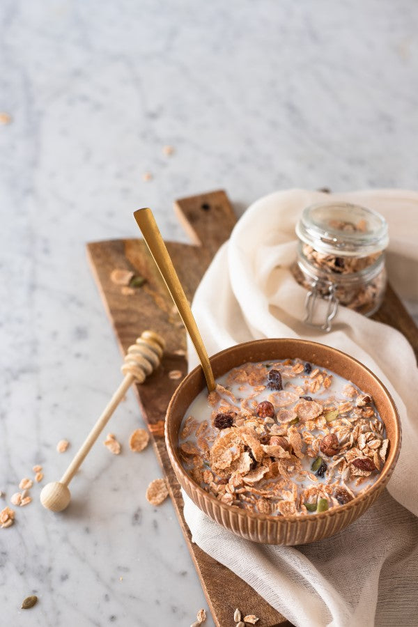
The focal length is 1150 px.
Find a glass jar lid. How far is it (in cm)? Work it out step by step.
Location: (343, 229)
Edges: (297, 223), (388, 235)
Span in the image = sqrt((388 - 297)**2 + (235 - 223)**2) = 92 px
Actual span ~ 6.6 cm
Distance = focal length * actual span / span in the image = 1150 * 6.6 / 92 = 82.5 cm
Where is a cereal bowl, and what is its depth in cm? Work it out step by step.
Location: (282, 522)
Edges: (257, 541), (311, 343)
Span in the image = sqrt((311 - 257)**2 + (541 - 343)**2) = 205 px
Actual span ~ 12.6 cm
Distance = focal length * actual span / span in the image = 1150 * 12.6 / 205 = 70.7 cm
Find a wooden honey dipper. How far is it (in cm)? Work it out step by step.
Location: (132, 373)
Edges: (47, 508), (157, 334)
Span in the image = sqrt((157 - 47)**2 + (508 - 334)**2) = 206 px
Actual span ~ 14.5 cm
Distance = focal length * actual span / span in the image = 1150 * 14.5 / 206 = 80.9 cm
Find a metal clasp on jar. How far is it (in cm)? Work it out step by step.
Location: (326, 297)
Edges: (319, 328), (323, 281)
Span in the image = sqrt((323 - 319)**2 + (328 - 281)**2) = 47 px
Actual span ~ 3.5 cm
Distance = focal length * actual span / span in the image = 1150 * 3.5 / 47 = 85.6 cm
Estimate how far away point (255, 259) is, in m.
0.871
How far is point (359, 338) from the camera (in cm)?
83.1
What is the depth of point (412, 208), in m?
0.889
